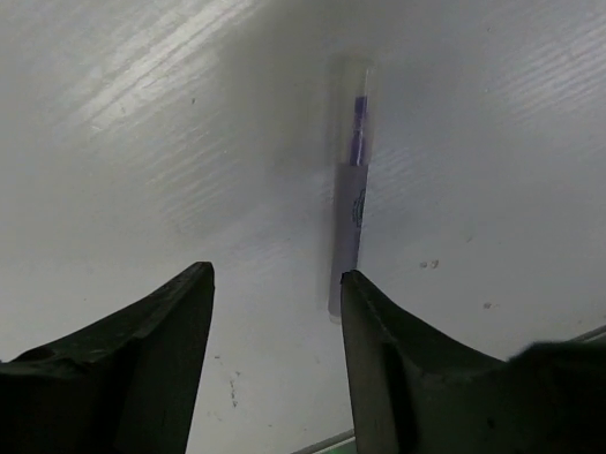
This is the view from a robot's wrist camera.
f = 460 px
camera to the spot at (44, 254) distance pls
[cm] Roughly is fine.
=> ~20 centimeters
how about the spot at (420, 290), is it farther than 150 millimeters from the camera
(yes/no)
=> yes
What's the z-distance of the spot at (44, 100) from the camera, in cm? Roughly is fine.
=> ~17 centimeters
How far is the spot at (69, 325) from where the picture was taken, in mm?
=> ~222 millimeters
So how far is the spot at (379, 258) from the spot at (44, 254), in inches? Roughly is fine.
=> ~6 inches
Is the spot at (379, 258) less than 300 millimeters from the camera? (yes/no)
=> yes
